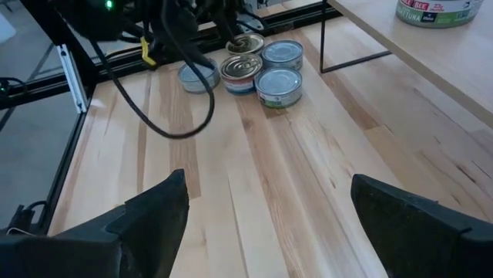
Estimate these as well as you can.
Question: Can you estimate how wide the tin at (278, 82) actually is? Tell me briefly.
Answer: Width-wise, the tin at (278, 82) comes in at 0.078 m.

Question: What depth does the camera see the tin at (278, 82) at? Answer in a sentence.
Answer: The distance between the camera and the tin at (278, 82) comes out to 0.457 m.

